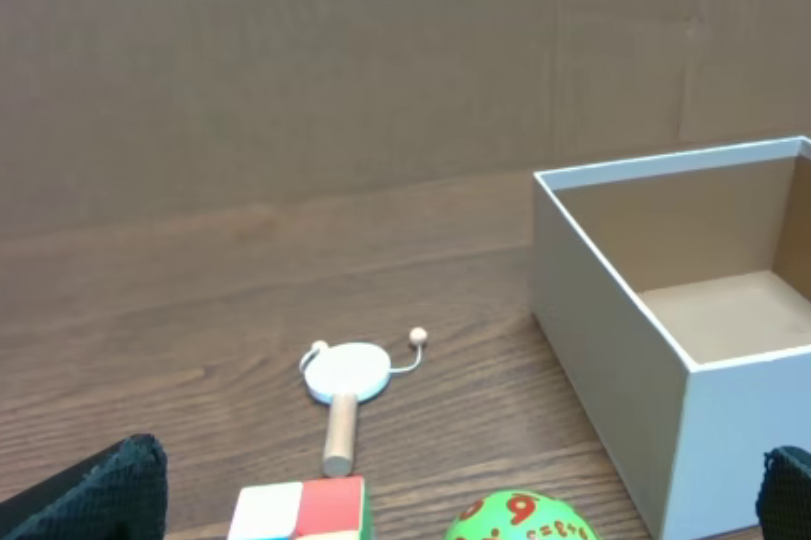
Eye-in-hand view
left or right: which way must the small colour cube at <300, 537> be moved to line up with the gripper?
right

To back off from the wooden handle at <341, 427>, should the gripper slide right or left?
right

If the robot picked up the small colour cube at <300, 537> and carried it over to the wooden handle at <341, 427>, would it move up or down in the image?
up

